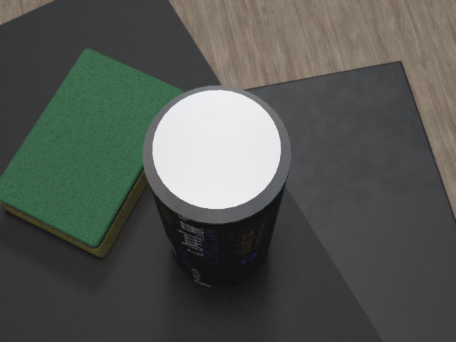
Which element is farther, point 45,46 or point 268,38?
point 268,38

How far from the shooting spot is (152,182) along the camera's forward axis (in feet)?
0.733

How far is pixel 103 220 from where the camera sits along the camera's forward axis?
32.7 cm

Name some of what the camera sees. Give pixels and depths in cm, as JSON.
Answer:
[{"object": "sponge", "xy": [87, 153], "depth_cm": 34.0}]

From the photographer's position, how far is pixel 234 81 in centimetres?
123.6

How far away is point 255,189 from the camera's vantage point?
21.9cm

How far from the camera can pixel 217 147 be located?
0.738 feet

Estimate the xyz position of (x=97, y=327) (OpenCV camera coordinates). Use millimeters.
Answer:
(-68, 82, 335)

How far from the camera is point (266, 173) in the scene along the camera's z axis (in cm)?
22.2

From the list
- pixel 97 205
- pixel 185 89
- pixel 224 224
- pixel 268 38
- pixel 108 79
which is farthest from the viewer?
pixel 268 38

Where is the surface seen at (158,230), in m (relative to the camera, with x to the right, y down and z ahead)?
(-0.038, 0.033, 0.353)

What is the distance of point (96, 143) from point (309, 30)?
998mm

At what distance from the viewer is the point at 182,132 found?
0.744 feet

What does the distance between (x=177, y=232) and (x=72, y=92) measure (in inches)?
5.43

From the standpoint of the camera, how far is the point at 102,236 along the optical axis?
0.325 meters

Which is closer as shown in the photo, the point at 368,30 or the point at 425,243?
the point at 425,243

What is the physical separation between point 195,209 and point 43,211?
139 mm
